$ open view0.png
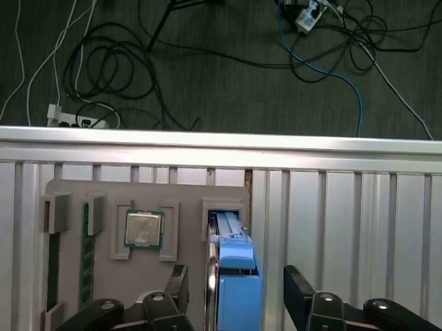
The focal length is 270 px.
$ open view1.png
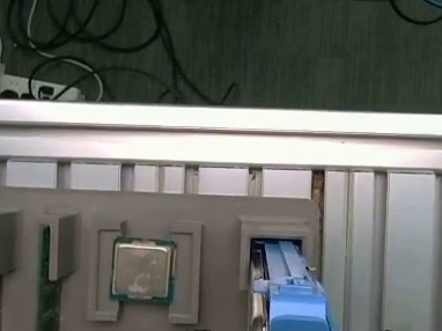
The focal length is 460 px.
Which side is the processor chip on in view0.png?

Left.

